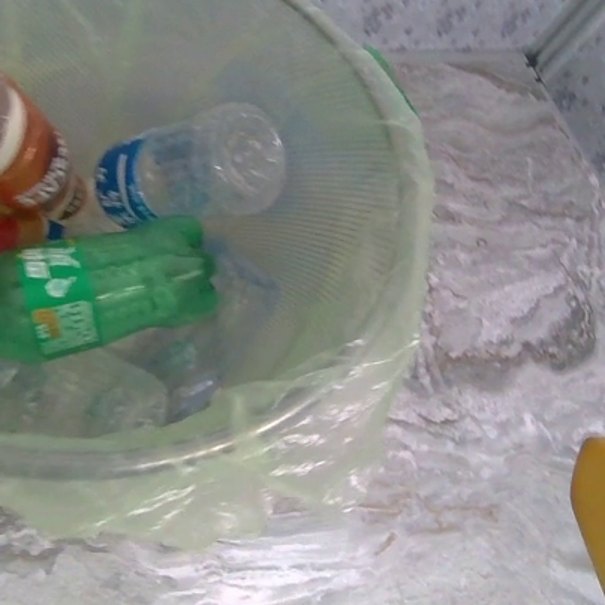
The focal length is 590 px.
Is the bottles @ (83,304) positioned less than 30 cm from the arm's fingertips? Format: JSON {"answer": true}
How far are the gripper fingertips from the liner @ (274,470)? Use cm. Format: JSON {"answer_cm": 9.5}
